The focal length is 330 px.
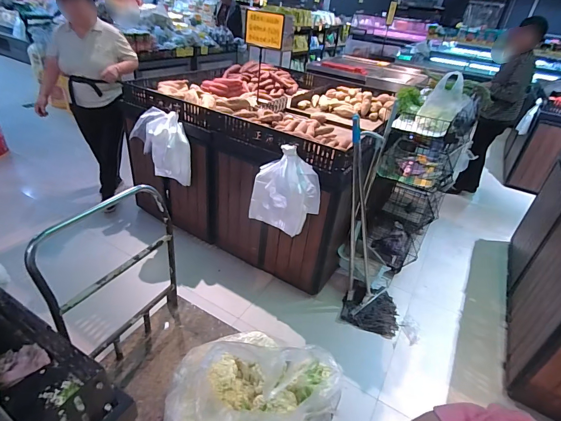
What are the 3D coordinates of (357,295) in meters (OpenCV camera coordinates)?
(0.483, 0.533, 2.091)

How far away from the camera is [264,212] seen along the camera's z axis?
1890mm

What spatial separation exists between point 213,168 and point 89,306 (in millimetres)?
1069

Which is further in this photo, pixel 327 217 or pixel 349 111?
pixel 349 111

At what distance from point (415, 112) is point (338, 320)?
1.432 metres

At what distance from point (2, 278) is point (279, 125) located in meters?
1.527

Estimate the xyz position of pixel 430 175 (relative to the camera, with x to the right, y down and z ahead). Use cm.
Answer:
(94.9, -22.0, 210.3)

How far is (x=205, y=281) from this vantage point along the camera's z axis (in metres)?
2.180

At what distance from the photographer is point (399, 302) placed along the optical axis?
2.177 m

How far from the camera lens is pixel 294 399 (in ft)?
3.985

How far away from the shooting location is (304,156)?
1715 mm

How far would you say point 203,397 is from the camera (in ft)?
2.822

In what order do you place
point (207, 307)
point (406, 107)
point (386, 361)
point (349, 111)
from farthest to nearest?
point (349, 111), point (406, 107), point (207, 307), point (386, 361)

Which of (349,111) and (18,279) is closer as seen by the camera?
(18,279)

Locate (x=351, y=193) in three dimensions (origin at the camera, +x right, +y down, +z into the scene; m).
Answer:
(0.383, -0.090, 1.800)

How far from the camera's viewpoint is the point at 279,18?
2.394 metres

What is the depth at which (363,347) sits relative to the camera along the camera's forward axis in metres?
1.884

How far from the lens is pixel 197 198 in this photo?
236.7 centimetres

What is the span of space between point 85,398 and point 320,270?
1533mm

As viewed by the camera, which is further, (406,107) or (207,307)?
(406,107)

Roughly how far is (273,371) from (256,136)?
1.221m

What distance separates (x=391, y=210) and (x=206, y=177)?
1507mm

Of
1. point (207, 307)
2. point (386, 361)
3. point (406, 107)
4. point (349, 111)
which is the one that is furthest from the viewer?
point (349, 111)
